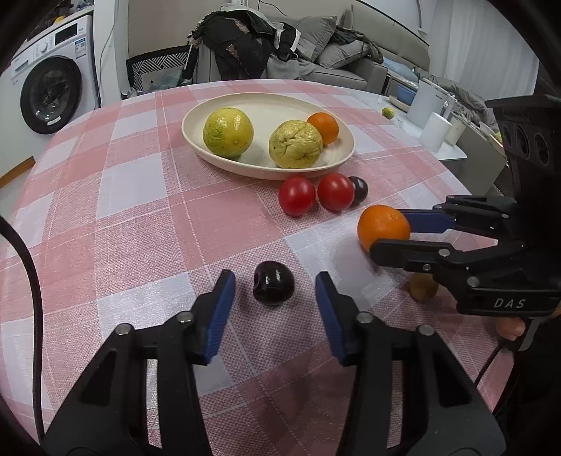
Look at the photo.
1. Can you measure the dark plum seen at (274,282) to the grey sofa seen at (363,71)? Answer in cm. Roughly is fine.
180 centimeters
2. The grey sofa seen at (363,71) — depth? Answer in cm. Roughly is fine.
128 centimeters
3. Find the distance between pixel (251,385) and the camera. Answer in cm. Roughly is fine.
9 centimeters
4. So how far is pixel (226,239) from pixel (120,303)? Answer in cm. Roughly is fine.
9 centimeters
